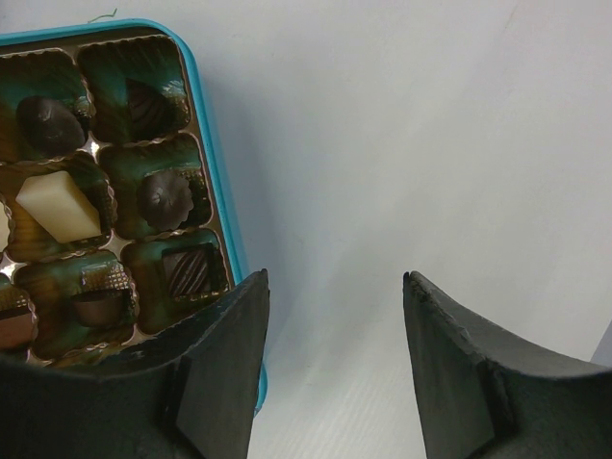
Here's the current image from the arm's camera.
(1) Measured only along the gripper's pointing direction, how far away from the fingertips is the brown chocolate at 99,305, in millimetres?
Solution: ~6 millimetres
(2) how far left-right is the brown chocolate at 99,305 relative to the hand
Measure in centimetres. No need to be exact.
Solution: left by 10 centimetres
